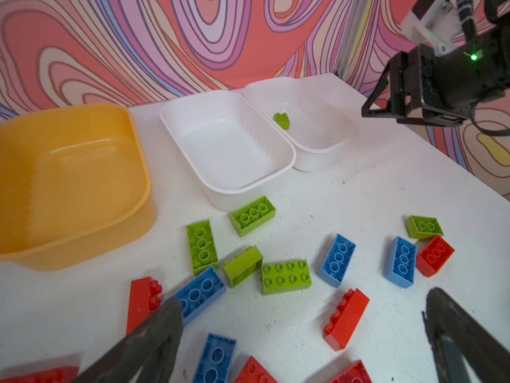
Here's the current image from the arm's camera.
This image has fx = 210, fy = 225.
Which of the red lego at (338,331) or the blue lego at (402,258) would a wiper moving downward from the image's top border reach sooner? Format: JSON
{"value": "the blue lego"}

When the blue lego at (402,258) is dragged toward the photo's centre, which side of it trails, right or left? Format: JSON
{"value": "right"}

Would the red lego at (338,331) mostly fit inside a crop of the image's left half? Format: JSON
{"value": "no"}

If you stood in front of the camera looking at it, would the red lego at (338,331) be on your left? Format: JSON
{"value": "yes"}

